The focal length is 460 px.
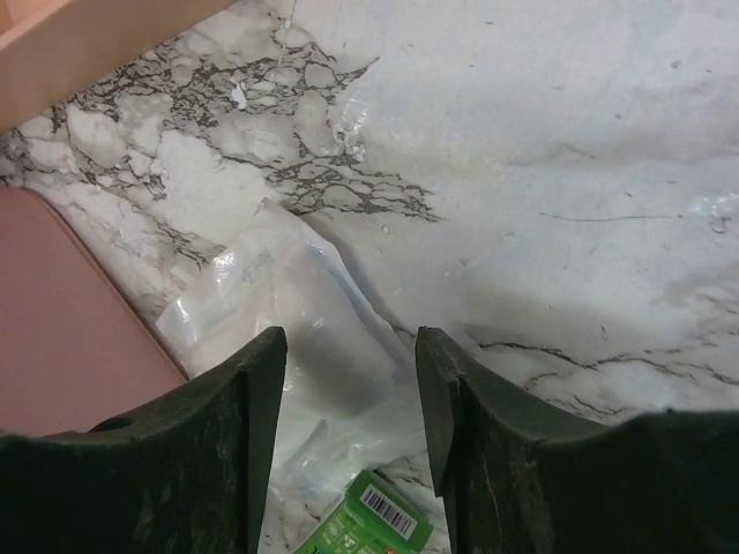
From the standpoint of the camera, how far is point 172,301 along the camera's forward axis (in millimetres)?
208

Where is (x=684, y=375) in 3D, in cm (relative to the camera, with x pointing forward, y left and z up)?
(13.5, -9.4, -2.9)

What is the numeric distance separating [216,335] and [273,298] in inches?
2.03

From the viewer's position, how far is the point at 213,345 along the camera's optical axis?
19.9 cm

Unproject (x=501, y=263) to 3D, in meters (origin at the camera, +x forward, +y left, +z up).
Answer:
(0.150, -0.043, 0.005)

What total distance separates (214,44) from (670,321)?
18.8 cm

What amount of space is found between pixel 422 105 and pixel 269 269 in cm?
8.1

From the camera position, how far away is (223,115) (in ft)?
0.591

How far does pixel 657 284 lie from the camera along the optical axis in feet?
0.438

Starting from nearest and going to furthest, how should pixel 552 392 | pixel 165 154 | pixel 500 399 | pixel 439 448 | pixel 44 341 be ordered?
pixel 500 399 < pixel 439 448 < pixel 552 392 < pixel 44 341 < pixel 165 154

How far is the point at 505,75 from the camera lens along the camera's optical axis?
0.139m

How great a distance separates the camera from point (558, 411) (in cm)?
7.9

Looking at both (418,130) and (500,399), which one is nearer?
(500,399)

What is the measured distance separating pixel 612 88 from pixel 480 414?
106 millimetres

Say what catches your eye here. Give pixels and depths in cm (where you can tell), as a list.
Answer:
- green packet (370,522): 16.4 cm
- clear plastic bag (289,312)

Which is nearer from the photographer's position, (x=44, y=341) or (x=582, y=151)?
(x=582, y=151)

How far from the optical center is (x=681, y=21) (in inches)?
4.74

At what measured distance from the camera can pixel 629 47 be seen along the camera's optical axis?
0.126 m
